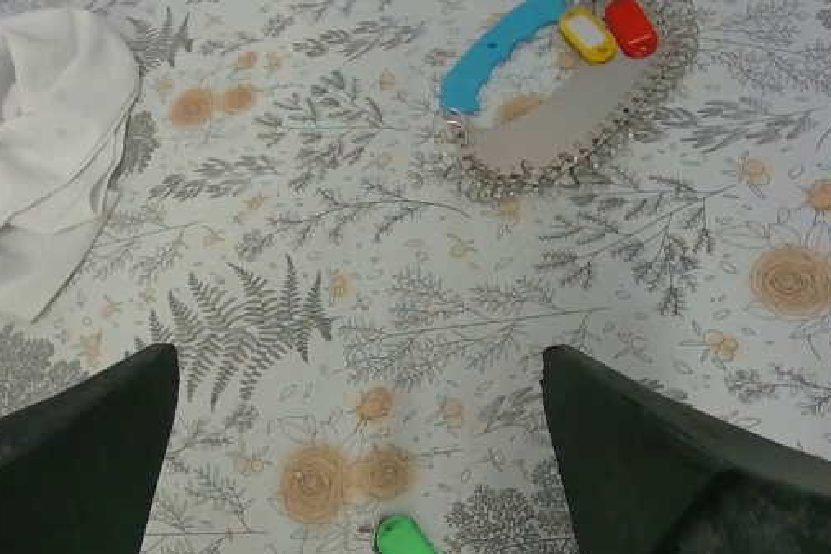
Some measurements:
<question>Pulling the red key seen at (633, 25) to centre it in the picture: is the trailing edge its right or left side?
A. right B. left</question>
<answer>A</answer>
<question>A vertical line starts at the photo's centre and slides sideways. To reach a side edge without ever crossing the yellow key seen at (585, 33), which way should it slide, right or left?
A. right B. left</question>
<answer>B</answer>
